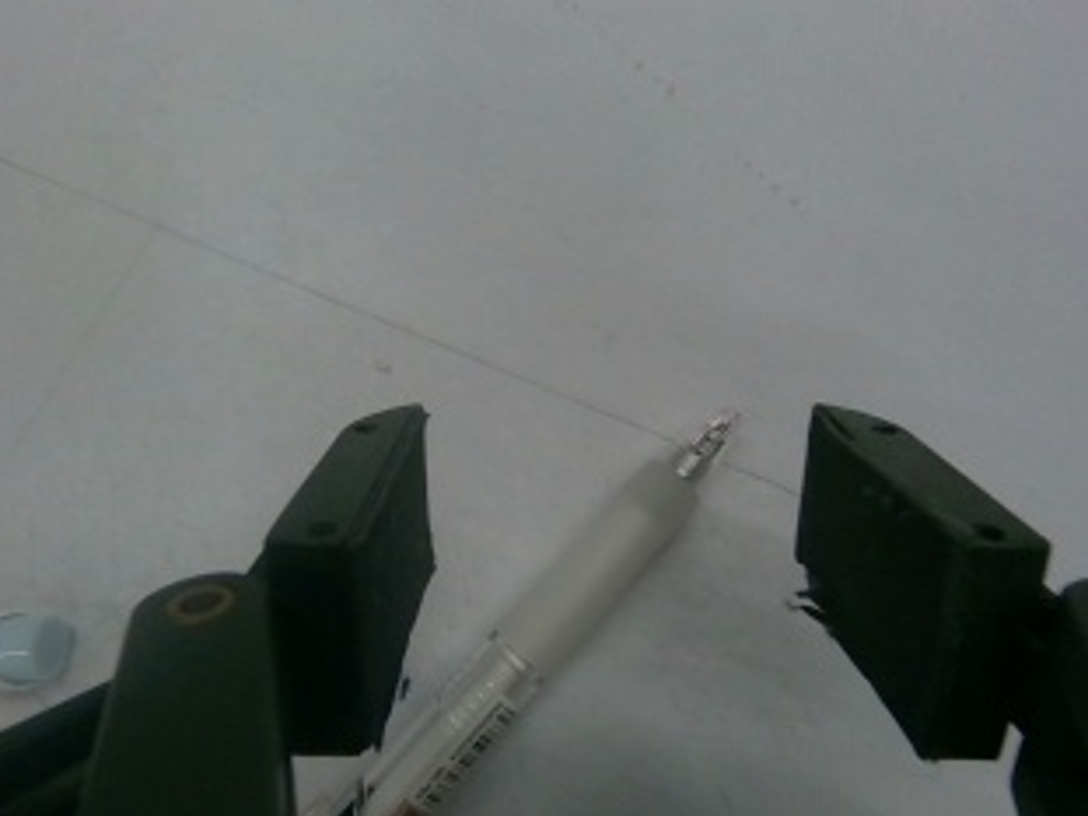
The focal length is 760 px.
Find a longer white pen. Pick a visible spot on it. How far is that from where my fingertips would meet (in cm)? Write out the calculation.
Where the fingertips would meet: pixel (608, 463), depth: about 11.2 cm
Longer white pen: pixel (561, 607), depth: about 12.2 cm
Forward = object depth - fingertip depth = 12.2 - 11.2 = 1.0 cm
Right of the fingertips: about -0.7 cm
Down from the fingertips: about 2.4 cm
Total distance = sqrt(forward^2 + right^2 + down^2) = sqrt(1.0^2 + (-0.7)^2 + 2.4^2) = 2.7 cm
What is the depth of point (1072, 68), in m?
0.161
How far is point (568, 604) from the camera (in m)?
0.123
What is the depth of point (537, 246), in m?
0.150
